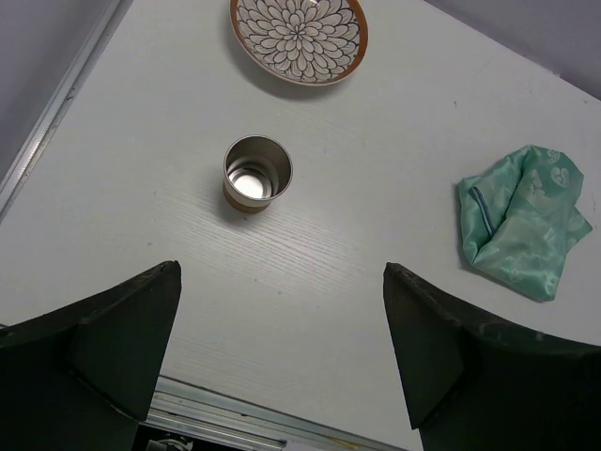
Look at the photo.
[request] left or right of the gripper, the small metal cup?
[reply] The answer is left.
